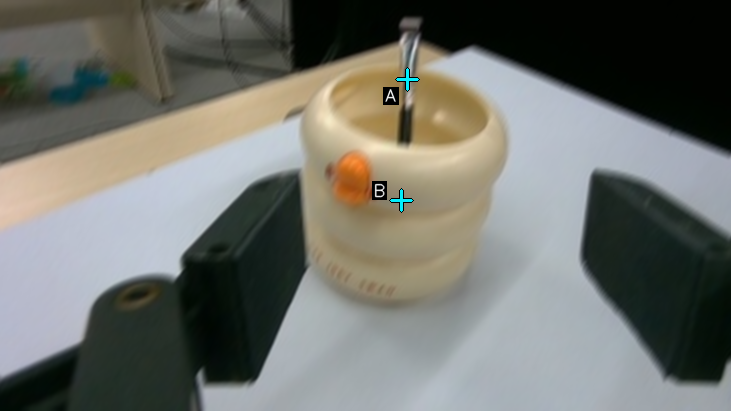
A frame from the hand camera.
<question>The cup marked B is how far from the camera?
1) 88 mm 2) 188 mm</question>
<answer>2</answer>
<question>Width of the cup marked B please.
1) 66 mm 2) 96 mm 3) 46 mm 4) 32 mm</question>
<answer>2</answer>
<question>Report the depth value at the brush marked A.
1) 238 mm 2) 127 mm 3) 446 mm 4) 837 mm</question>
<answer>1</answer>
